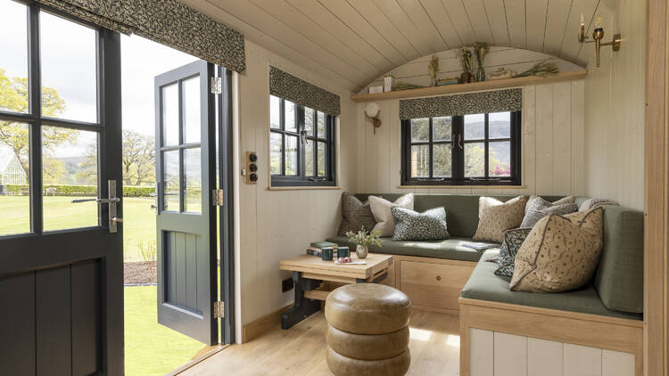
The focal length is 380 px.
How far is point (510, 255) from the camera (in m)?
2.193
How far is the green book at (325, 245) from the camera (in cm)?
328.7
